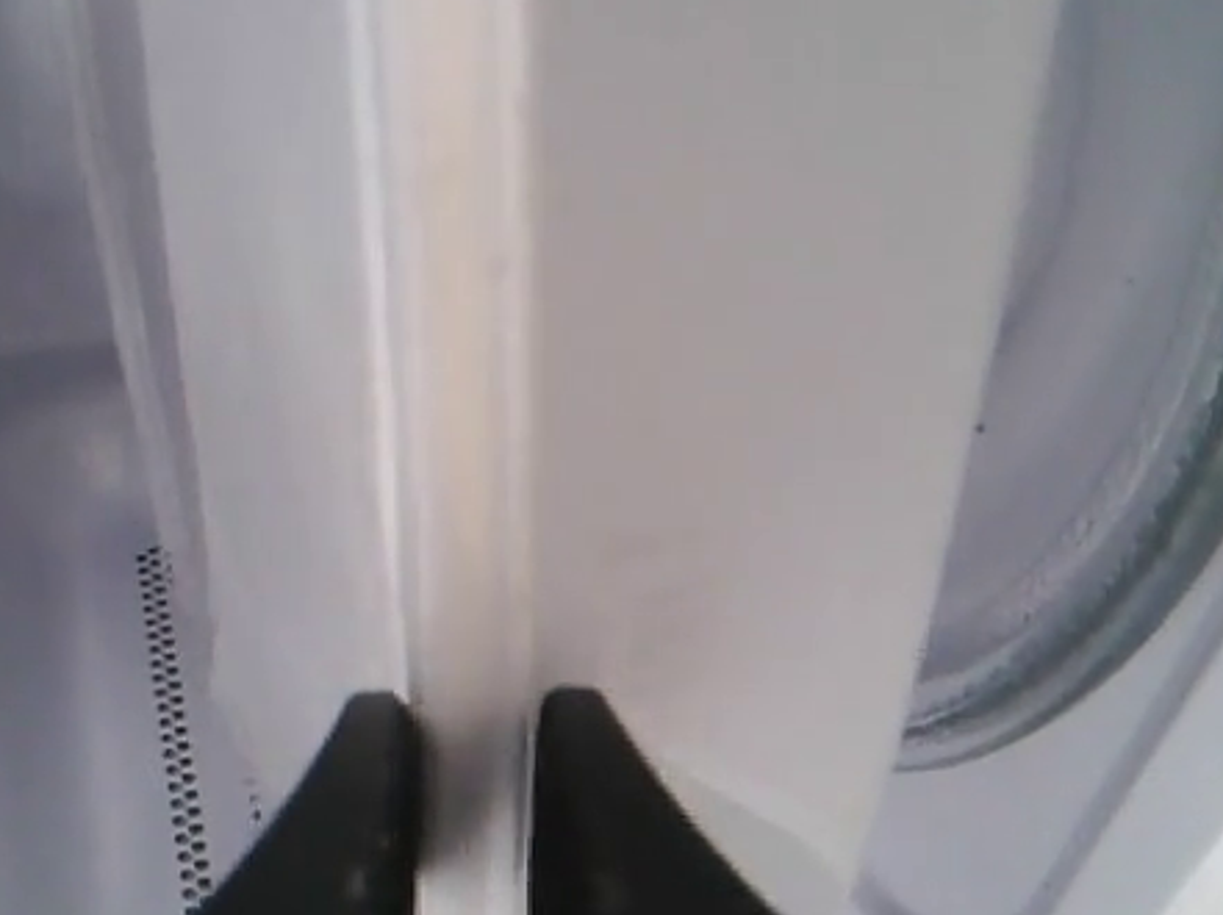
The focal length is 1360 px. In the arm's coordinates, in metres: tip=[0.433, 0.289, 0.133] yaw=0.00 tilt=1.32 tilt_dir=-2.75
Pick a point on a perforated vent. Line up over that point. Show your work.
Perforated vent: pixel (153, 567)
Going straight down, the gripper lands: right of the image
Offset right in the image ≈ -0.187 m
Offset up in the image ≈ -0.165 m
Image right, in the arm's axes = (cos(yaw), sin(yaw)) = (cos(0.00), sin(0.00)) = (1.000, 0.000)
Image up, in the arm's axes = (-sin(yaw), cos(yaw)) = (0.000, 1.000)
Move = offset right × image right + offset up × image up = -0.187 × (1.000, 0.000) + (-0.165) × (0.000, 1.000) = (-0.187, -0.165) m
Target = tip + move = (0.433, 0.289) + (-0.187, -0.165) = (0.246, 0.124) m
Length of the move = √((-0.187)² + (-0.165)²) = 0.249 m
Already lined up (within 0.02 m)? 0.249 ≥ 0.02, so no
